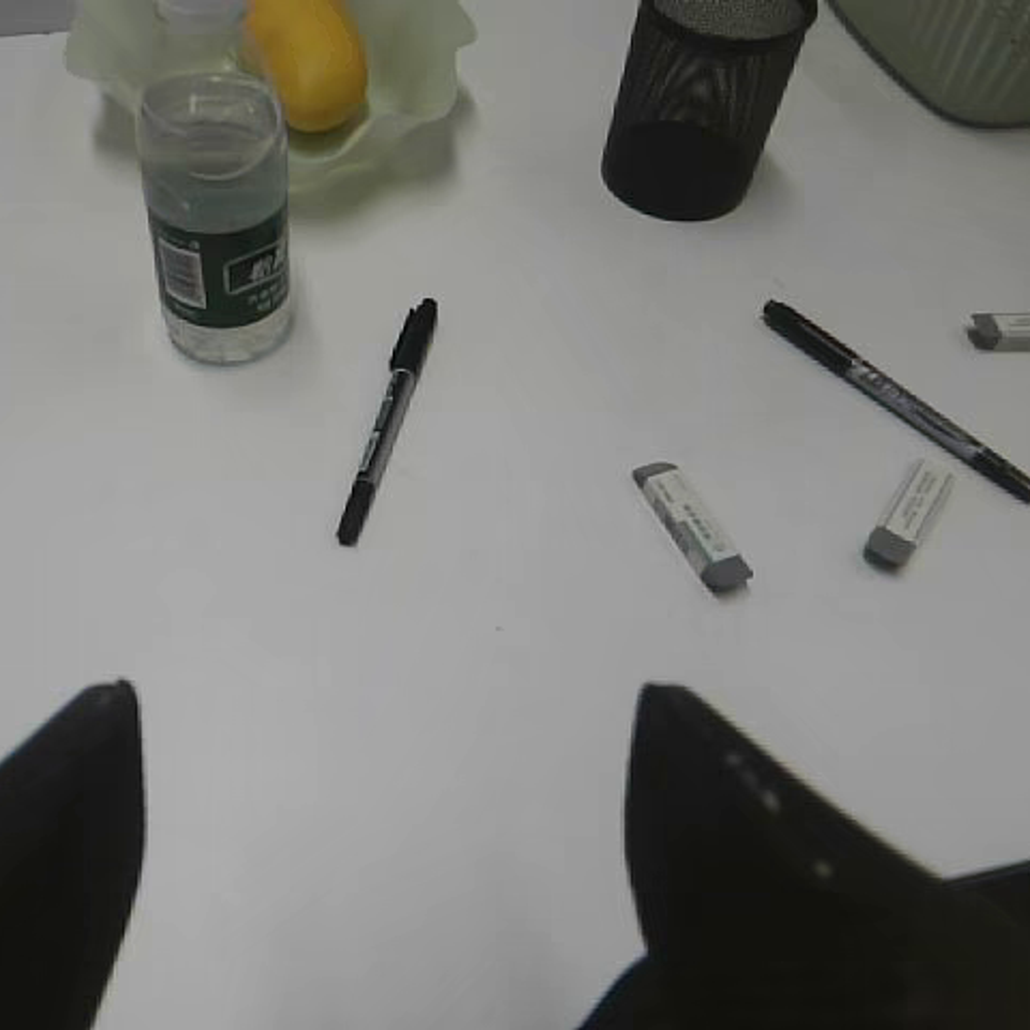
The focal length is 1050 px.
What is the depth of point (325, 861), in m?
0.345
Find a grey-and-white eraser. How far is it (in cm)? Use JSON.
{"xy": [913, 509], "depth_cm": 42.5}
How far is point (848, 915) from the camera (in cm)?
7.4
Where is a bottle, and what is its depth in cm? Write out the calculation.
Position in the image: (213, 129)
Endpoints: (145, 183), (287, 180)
Apparent span = sqrt((287 - 145)^2 + (183 - 180)^2) = 142 px
Physical span ≈ 5.6 cm
Distance = focal length * physical span / apparent span = 1050 * 5.6 / 142 = 41.4 cm
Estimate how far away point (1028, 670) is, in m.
0.395
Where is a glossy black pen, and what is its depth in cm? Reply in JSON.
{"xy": [413, 344], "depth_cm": 47.6}
